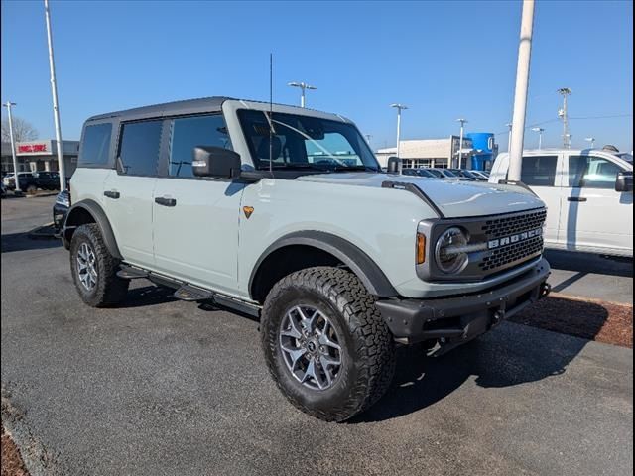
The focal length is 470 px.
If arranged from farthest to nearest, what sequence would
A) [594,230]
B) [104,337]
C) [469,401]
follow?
1. [594,230]
2. [104,337]
3. [469,401]

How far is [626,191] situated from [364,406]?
582 centimetres

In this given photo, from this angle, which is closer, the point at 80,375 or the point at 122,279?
the point at 80,375

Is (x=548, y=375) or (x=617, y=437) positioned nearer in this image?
(x=617, y=437)

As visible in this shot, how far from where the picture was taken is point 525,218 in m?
3.28

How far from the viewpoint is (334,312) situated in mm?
2797

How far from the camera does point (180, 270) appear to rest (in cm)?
414

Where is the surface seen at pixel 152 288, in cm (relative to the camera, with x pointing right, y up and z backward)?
(-217, -66, -622)

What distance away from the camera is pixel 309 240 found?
2965 millimetres

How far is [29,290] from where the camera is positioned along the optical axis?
230 inches

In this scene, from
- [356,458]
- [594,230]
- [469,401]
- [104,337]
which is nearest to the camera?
[356,458]

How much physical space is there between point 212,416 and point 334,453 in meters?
0.86

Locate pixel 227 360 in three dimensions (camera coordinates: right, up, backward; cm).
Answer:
(-74, -101, -390)

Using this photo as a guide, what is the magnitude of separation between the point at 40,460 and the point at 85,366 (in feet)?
4.15

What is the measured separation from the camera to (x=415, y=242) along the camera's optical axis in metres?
2.56

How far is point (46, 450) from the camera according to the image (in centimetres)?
257

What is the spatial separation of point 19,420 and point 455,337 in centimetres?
266

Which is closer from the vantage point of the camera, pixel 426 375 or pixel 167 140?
pixel 426 375

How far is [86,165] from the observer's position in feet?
18.0

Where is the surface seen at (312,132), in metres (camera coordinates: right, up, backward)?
(-0.05, 0.93, -4.18)

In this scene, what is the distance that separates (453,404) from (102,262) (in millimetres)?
3654

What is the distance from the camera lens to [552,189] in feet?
24.5

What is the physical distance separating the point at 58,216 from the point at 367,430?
7896mm
